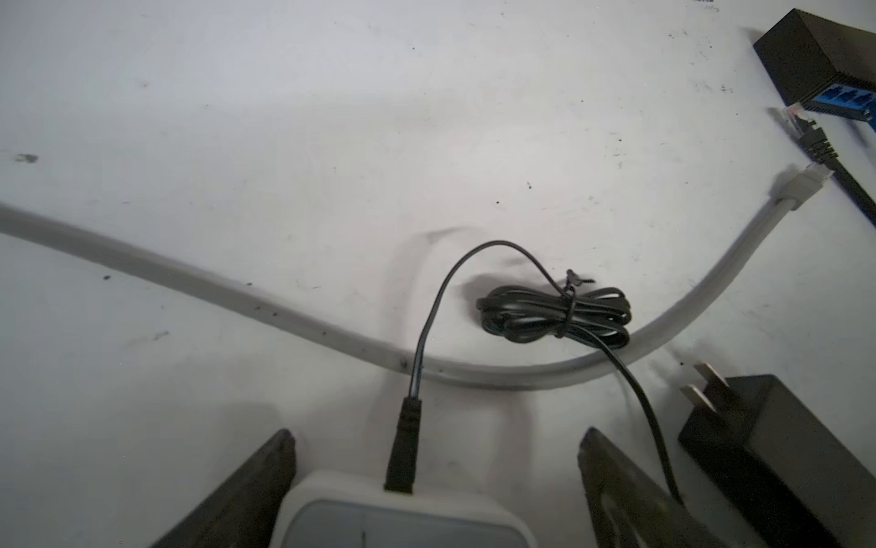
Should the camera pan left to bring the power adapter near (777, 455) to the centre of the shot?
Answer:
no
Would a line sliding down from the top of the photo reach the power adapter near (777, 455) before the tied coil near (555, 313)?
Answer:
no
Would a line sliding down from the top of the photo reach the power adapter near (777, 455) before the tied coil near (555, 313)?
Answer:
no
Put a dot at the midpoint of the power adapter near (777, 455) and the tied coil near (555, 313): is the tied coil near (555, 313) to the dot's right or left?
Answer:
left
